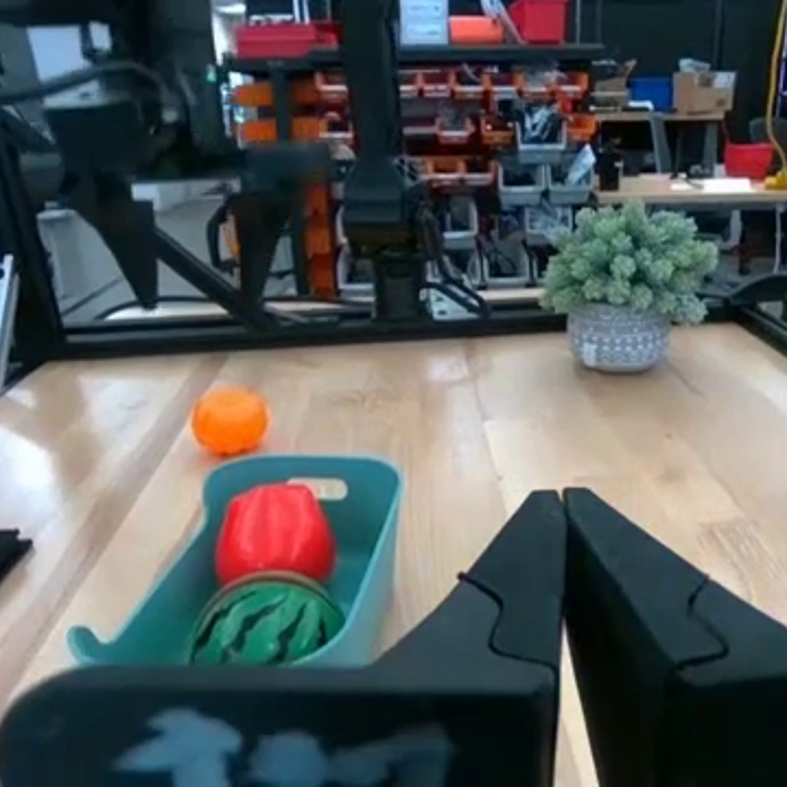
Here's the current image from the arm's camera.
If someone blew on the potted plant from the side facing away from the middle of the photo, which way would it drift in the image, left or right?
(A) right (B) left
B
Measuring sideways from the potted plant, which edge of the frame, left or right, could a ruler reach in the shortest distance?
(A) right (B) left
A
